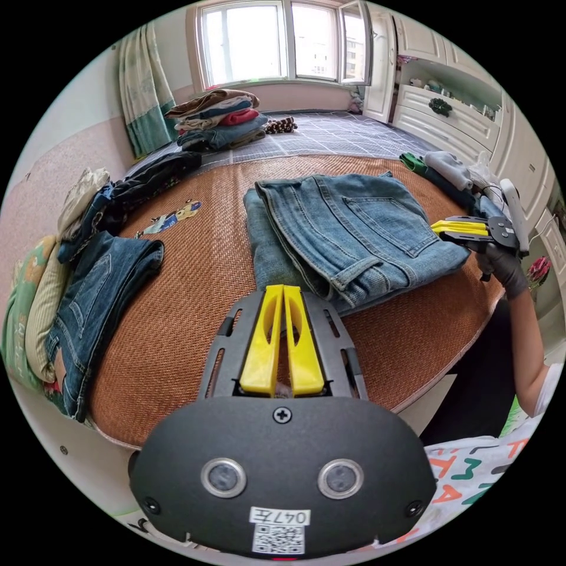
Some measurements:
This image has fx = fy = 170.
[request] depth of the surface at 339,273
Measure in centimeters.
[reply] 18cm.
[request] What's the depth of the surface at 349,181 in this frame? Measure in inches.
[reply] 13in.
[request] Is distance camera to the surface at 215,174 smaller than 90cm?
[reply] Yes.
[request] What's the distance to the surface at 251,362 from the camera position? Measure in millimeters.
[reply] 71mm.
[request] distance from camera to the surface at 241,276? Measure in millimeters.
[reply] 280mm.
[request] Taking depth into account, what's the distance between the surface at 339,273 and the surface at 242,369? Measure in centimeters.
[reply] 15cm.
